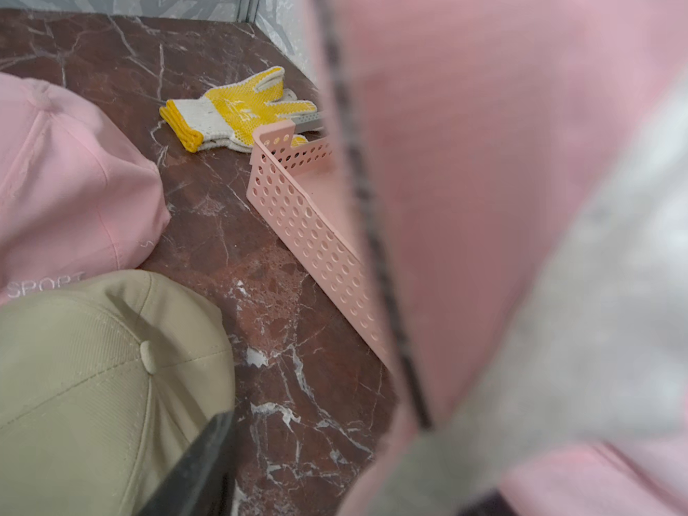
sideways offset the basket at pixel [298, 196] vs gripper
(Unit: cm) Answer in JSON. Count right as positive.
Answer: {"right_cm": -2.7}
Report the distance the basket at pixel [298, 196] lies ahead of the fingertips along the gripper's heading. (Unit: cm) Answer in JSON.
Answer: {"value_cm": 25.6}
What left-right and up-down translation of the end effector aligns it with the beige cap at pixel [35, 434], leaving depth alone, in cm? Answer in JSON. Count right and up as positive.
Answer: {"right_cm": -12.1, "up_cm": -4.9}
Still short of the beige cap at pixel [35, 434] after the jaws advance 1 cm straight ahead? Answer in JSON.
Answer: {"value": true}
In this picture, the pink cap at pixel [0, 198] is left of the gripper or right? Answer in JSON.
Answer: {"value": "left"}
How much more forward travel do the fingers need to be level with the pink cap at pixel [0, 198], in cm? Answer in JSON.
Answer: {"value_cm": 12.5}
